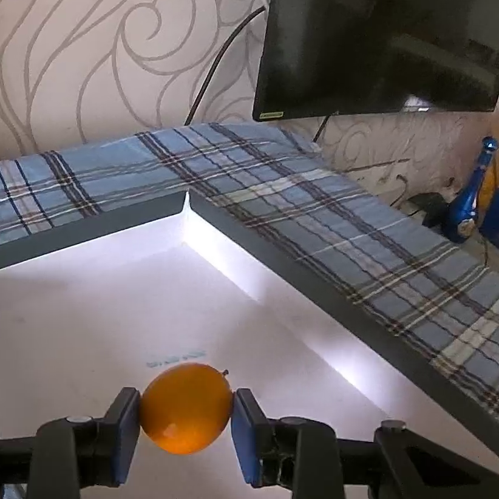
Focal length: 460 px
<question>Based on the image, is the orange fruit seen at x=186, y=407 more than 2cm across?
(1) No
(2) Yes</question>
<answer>(2)</answer>
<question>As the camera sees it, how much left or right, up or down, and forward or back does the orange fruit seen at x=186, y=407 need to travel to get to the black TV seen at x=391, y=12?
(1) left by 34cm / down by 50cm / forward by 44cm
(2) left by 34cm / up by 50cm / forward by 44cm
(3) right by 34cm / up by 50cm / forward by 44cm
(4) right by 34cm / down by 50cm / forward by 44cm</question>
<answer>(3)</answer>
